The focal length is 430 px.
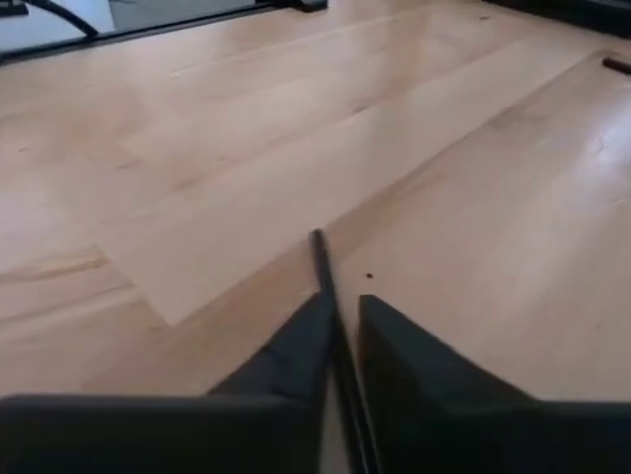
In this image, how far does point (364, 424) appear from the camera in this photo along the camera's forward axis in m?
0.082

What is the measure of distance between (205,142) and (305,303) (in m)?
0.082

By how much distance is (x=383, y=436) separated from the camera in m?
0.083

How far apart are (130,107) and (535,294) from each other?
0.156 metres

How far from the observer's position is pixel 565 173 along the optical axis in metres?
0.158

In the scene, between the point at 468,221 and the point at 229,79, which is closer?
the point at 468,221

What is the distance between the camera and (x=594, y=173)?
160mm

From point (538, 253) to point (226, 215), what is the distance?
0.299ft

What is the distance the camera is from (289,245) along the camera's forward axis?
0.382 feet

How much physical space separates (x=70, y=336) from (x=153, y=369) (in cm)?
2.1

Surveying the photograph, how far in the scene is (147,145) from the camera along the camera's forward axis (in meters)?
0.148

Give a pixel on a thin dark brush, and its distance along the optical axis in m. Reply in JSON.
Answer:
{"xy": [324, 269], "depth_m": 0.110}

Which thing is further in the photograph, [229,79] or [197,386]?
[229,79]

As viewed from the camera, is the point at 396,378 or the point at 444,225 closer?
the point at 396,378

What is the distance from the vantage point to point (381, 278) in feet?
0.361

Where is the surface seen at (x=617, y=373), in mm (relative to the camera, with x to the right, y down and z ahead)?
(67, 30, 95)

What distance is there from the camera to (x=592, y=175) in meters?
0.158

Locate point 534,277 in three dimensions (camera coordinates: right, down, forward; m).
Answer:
(0.060, 0.011, 0.117)
